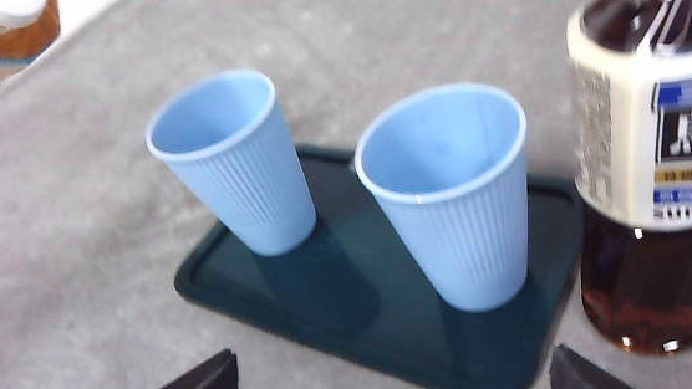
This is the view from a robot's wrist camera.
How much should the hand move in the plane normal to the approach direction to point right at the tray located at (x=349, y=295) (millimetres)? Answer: 28 mm left; 93 mm down.
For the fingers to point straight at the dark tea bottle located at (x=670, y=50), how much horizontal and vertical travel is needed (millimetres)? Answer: 81 mm right; 62 mm up.
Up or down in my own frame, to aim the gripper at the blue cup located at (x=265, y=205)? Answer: Down.
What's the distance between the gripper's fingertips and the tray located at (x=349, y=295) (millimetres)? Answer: 233 mm.
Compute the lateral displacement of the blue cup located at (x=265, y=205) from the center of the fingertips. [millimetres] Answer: 81 mm left.
